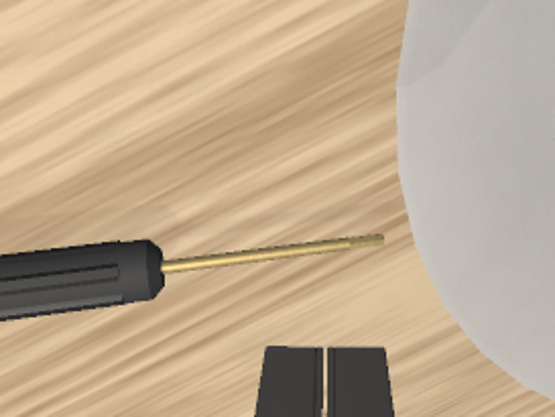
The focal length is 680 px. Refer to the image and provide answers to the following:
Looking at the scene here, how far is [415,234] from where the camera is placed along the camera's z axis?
0.175 m

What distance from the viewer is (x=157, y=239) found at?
194 mm

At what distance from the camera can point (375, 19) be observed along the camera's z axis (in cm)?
16.8

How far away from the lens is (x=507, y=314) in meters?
0.198

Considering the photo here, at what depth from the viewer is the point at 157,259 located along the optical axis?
0.184 meters

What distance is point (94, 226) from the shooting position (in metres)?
0.190

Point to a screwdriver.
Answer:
(62, 279)

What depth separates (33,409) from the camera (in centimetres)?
22.1

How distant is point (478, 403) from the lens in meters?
0.245
